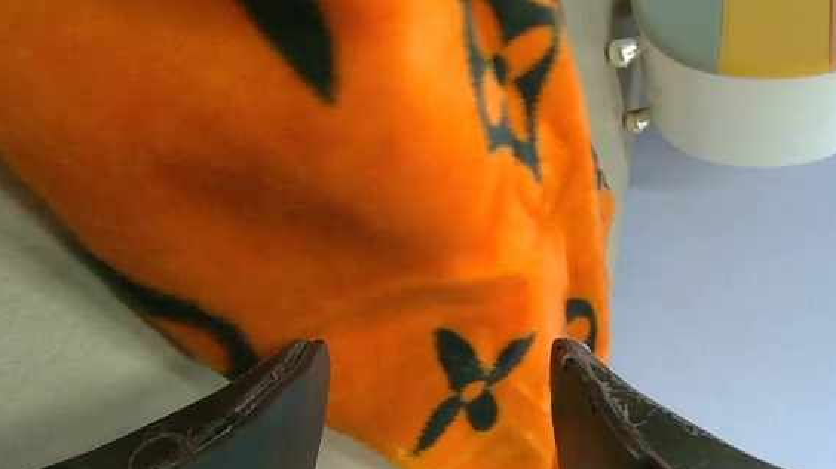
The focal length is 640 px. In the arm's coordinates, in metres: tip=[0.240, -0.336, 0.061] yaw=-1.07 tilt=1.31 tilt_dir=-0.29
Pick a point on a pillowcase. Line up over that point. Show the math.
Pillowcase: at (276, 134)
Spot straight below the gripper: (354, 342)
Offset right in the picture ≈ -0.037 m
Offset up in the picture ≈ 0.047 m
Picture right, in the arm's axes = (cos(yaw), sin(yaw)) = (cos(-1.07), sin(-1.07)) = (0.480, -0.877)
Picture up, in the arm's axes = (-sin(yaw), cos(yaw)) = (0.877, 0.480)
Move = offset right * picture right + offset up * picture up = -0.037 * (0.480, -0.877) + 0.047 * (0.877, 0.480) = (0.023, 0.055) m
Target = tip + move = (0.240, -0.336) + (0.023, 0.055) = (0.263, -0.281) m
Distance to move = sqrt(0.023^2 + 0.055^2) = 0.060 m
Lined up before moving (within 0.02 m)? 0.060 >= 0.02, so no
